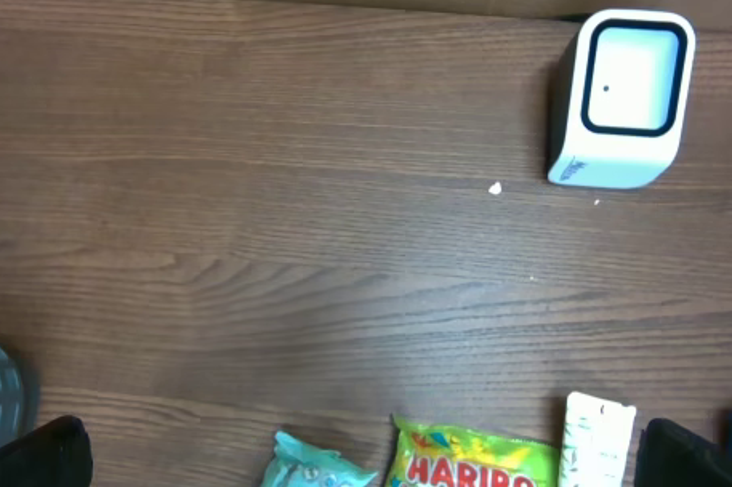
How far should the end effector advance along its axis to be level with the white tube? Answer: 23.4 centimetres.
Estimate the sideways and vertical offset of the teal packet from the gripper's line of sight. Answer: Left: 3.3 centimetres; down: 24.9 centimetres.
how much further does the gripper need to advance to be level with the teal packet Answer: 20.8 centimetres.
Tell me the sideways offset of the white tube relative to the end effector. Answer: Right: 18.6 centimetres.
